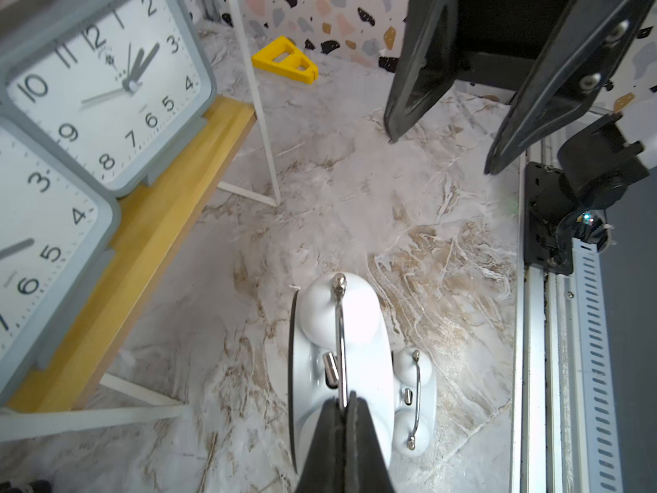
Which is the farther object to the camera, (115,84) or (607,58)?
(115,84)

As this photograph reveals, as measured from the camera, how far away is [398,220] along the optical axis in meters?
0.432

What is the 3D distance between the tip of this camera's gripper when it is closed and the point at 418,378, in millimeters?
177

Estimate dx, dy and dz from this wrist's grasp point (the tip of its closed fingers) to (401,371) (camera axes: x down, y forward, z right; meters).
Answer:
(0.055, 0.155, 0.062)

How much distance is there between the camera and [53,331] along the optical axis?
0.613 feet

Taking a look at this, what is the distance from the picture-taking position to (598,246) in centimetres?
41.6

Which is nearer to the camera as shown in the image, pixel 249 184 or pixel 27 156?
pixel 27 156

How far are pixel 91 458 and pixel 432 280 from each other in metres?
0.439

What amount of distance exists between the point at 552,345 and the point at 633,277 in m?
0.193

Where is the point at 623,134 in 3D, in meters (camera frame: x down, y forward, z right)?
(-0.123, 0.304, 0.345)

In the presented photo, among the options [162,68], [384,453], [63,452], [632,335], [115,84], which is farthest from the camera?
[632,335]

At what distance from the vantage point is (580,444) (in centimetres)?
30.1

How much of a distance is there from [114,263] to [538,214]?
54.1 centimetres

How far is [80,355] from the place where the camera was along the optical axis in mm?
190

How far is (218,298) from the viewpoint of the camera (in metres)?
0.373

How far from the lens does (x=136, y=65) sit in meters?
0.218

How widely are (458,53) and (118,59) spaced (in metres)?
0.228

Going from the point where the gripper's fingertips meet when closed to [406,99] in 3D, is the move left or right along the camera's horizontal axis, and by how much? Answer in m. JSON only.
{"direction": "right", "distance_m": 0.032}

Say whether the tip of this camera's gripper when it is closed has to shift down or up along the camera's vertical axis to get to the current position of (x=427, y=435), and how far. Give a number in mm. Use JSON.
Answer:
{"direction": "down", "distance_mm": 97}

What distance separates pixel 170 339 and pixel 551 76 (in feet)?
1.347

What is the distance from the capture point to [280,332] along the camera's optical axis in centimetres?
35.5

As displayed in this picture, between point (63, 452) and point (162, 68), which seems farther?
point (63, 452)

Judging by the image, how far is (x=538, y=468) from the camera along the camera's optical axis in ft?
0.958

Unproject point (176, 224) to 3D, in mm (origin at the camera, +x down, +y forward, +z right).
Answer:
(-16, 235, -123)

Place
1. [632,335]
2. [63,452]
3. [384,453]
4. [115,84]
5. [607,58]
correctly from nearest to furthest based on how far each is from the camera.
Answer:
1. [384,453]
2. [607,58]
3. [115,84]
4. [63,452]
5. [632,335]

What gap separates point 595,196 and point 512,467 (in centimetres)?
33.1

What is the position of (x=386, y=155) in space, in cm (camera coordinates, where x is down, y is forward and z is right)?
(-15.0, 48.9, 10.3)
